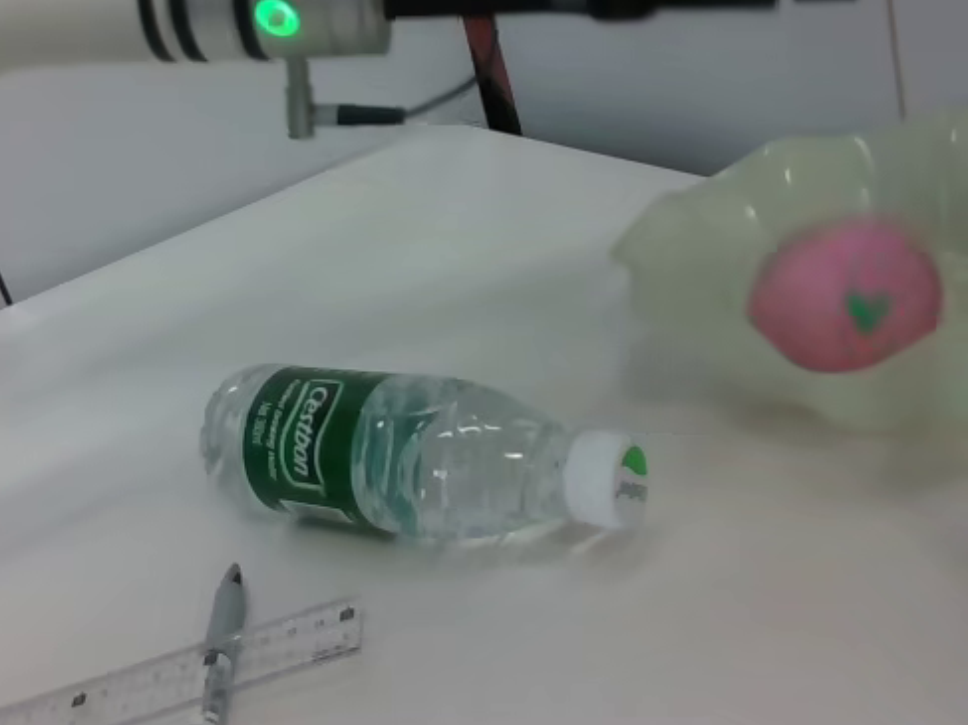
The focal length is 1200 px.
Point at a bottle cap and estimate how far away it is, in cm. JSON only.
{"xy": [603, 473], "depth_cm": 38.9}
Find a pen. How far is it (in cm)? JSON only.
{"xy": [205, 720], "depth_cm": 38.1}
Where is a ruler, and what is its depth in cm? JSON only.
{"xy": [140, 692], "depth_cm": 41.6}
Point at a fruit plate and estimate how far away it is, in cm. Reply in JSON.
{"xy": [696, 253], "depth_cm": 52.9}
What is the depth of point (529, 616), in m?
0.397
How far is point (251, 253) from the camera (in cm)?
79.8
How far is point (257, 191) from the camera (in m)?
0.911
